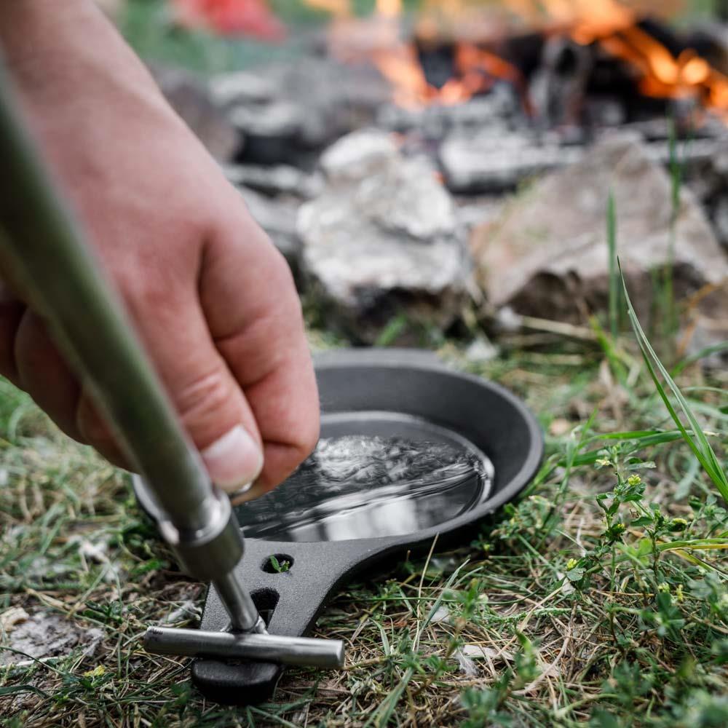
1. What is the maximum extent of the stainless steel rod at (244,647)?
0.057 m
2. Measure the cast iron pan at (376,532) to the stainless steel rod at (244,647), straight line.
0.077 m
3. How wide is the rock at (383,242), for grasping purposes?
0.111 m
4. what depth is the cast iron pan at (376,532) at
0.340 m
